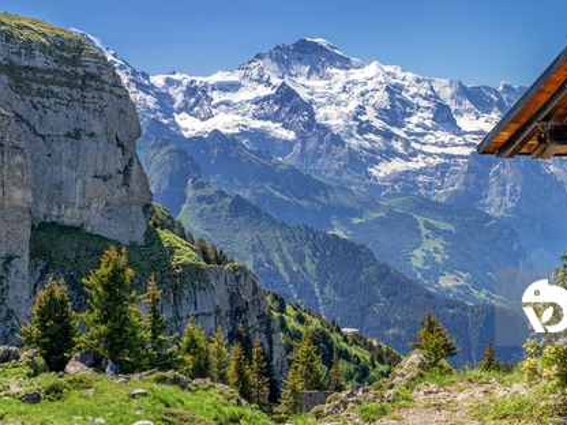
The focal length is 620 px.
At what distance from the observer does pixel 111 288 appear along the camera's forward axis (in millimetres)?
41231

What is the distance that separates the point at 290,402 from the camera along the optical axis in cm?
7363

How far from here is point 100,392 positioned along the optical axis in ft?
75.0

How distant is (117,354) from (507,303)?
26939 mm

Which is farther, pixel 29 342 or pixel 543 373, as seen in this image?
pixel 29 342

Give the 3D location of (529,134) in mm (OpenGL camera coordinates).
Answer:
(5928, 1890, -14933)

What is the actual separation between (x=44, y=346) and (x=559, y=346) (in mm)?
36936

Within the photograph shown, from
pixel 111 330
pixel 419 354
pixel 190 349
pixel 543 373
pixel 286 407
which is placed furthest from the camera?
pixel 286 407

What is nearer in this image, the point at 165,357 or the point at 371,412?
the point at 371,412

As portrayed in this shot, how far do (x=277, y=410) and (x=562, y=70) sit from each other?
194 feet

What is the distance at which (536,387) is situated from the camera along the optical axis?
13578 mm

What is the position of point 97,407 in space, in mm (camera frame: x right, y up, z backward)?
(-6061, -6363, -20035)

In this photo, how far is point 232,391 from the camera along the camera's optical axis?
29.0 meters

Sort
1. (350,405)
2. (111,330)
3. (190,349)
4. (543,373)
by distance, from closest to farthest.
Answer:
(543,373) < (350,405) < (111,330) < (190,349)

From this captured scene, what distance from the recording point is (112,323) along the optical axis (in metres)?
40.4

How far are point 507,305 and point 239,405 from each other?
39.4ft

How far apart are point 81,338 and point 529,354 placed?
32493mm

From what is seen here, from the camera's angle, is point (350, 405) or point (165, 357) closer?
point (350, 405)

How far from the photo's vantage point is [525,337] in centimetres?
1389

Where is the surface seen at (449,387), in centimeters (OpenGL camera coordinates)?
(474, -502, -1774)

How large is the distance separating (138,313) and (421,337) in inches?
854

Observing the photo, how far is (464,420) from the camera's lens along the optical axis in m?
13.6

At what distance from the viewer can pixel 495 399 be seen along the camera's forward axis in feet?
47.3
